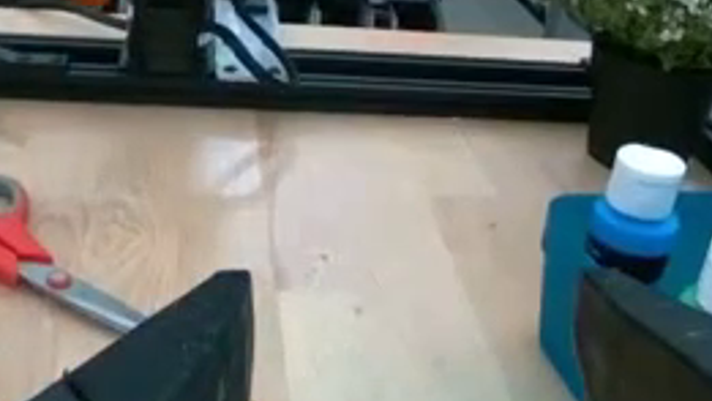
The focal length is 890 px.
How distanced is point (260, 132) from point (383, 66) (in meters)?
0.125

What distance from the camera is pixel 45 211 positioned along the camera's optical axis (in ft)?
1.510

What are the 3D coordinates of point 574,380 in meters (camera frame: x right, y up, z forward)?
(0.091, -0.075, 0.378)

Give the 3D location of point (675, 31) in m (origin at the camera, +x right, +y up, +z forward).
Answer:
(0.170, 0.090, 0.472)

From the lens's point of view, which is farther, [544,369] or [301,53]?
[301,53]

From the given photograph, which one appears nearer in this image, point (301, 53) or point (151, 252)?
point (151, 252)

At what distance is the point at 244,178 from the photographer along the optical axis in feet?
1.691

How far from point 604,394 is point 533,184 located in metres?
0.460

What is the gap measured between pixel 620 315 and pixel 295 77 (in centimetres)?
53.2

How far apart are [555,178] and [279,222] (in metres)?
0.188

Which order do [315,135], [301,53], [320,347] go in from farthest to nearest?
[301,53]
[315,135]
[320,347]

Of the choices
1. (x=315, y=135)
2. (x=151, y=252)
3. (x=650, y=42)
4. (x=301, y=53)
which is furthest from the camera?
(x=301, y=53)

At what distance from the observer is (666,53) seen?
0.497 meters

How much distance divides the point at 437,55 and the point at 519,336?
317mm

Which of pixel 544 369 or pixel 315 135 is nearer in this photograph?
pixel 544 369

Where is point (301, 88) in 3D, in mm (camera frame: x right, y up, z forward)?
(-38, 77, 604)

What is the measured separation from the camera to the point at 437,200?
51.9 cm

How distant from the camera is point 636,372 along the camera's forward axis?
3.57 inches

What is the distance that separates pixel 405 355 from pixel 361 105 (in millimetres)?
259

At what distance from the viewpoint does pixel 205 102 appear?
59.6 centimetres

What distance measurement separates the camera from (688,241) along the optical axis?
420 mm

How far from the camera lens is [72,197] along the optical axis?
0.474 m

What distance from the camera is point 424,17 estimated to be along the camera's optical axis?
227.1 centimetres
